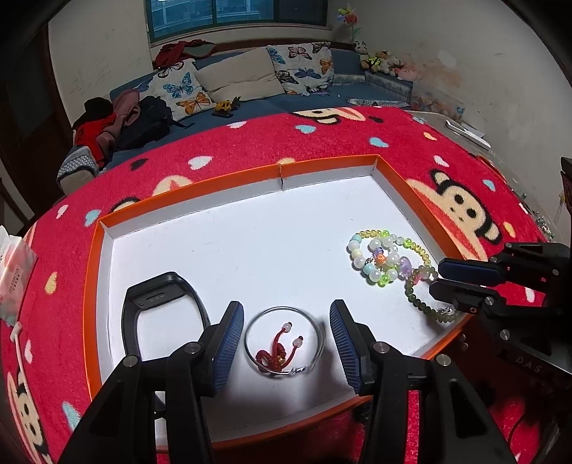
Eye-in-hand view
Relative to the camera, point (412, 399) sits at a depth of 11.2cm.
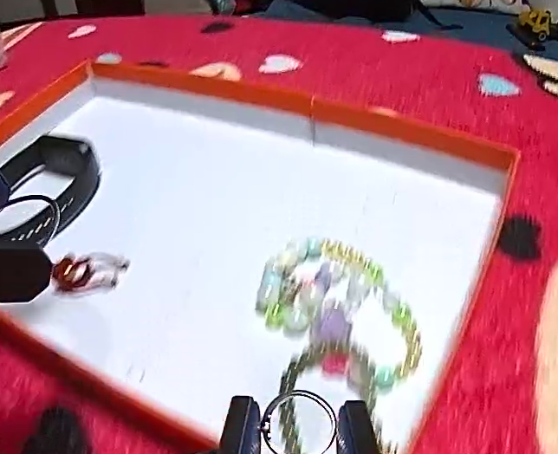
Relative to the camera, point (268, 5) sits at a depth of 140.4cm.
